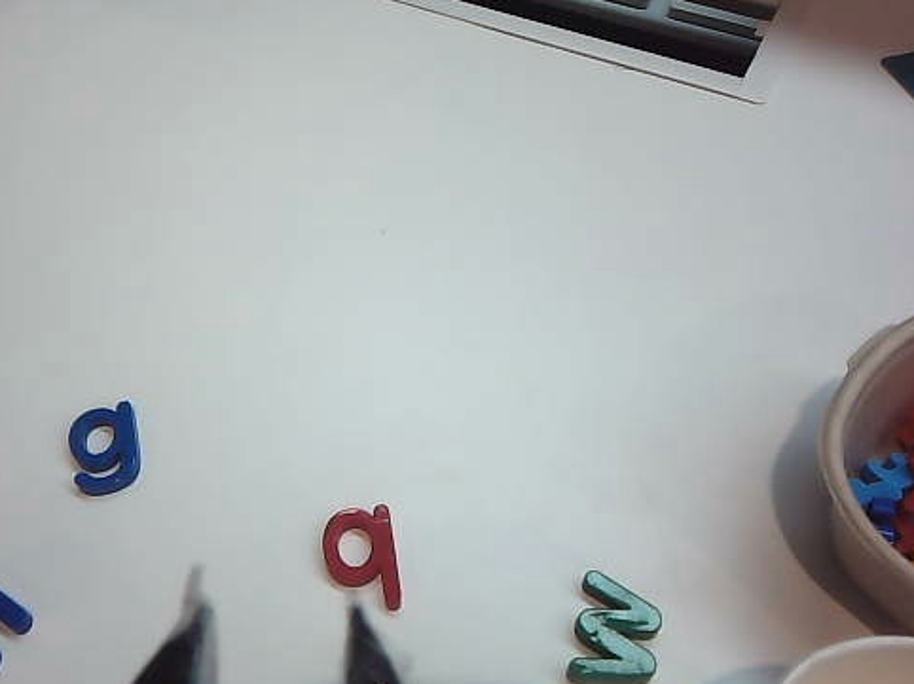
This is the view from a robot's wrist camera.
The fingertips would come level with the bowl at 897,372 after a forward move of 152 millimeters.
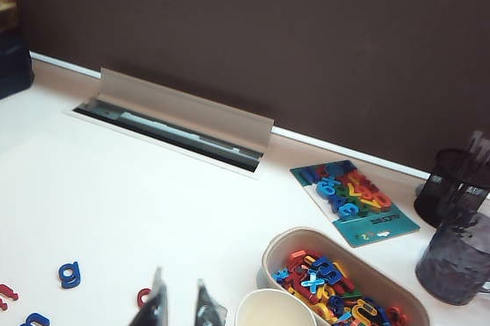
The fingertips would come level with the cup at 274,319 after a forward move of 181 millimeters.
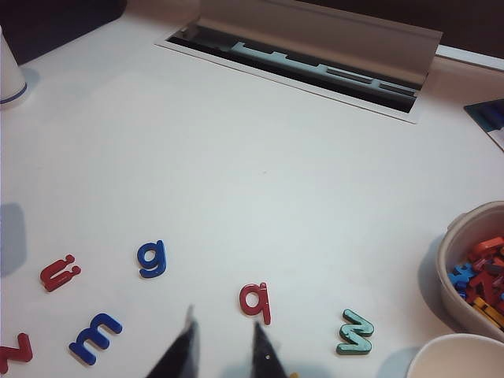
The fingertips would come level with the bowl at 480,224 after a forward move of 167 millimeters.
